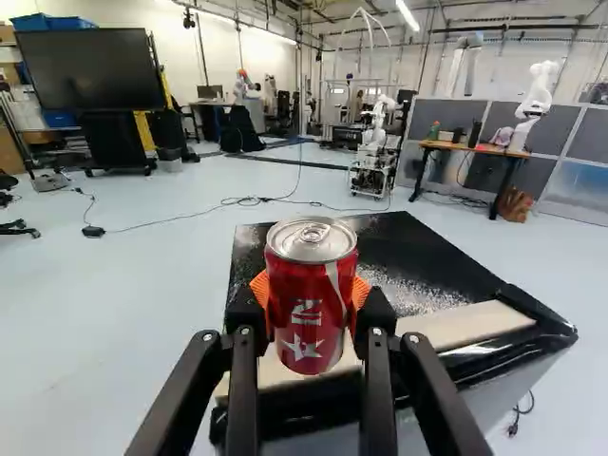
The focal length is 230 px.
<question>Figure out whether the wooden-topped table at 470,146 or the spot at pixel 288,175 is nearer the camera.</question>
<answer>wooden-topped table at 470,146</answer>
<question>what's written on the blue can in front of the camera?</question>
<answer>the can is red, not blue</answer>
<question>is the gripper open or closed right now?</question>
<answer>partly closed, gripping a can</answer>
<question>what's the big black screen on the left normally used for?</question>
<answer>displaying videos or presentations</answer>
